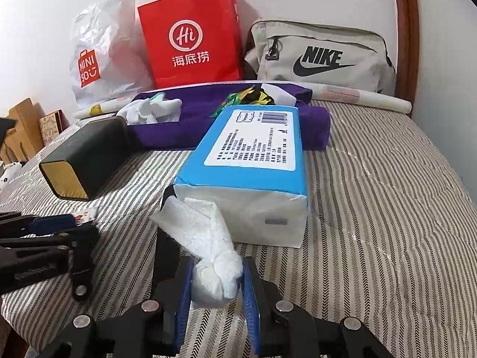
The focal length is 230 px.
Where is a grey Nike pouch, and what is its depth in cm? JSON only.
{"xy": [291, 50], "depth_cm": 39.1}
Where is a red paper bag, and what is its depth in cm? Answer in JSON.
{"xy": [191, 31], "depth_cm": 41.9}
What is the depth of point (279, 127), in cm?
19.0
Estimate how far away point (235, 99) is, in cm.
27.6
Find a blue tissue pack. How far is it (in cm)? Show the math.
Location: (246, 165)
Opposite edges: (180, 168), (306, 177)
Size in the image = √((306 − 180)² + (177 − 168)²) = 126 px
Physical size ≈ 8.7 cm
Depth = focal length × physical size ÷ size in the image = 230 × 8.7 ÷ 126 = 15.9 cm
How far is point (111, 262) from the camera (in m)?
0.182
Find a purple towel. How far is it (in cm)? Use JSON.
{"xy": [201, 100], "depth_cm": 43.6}
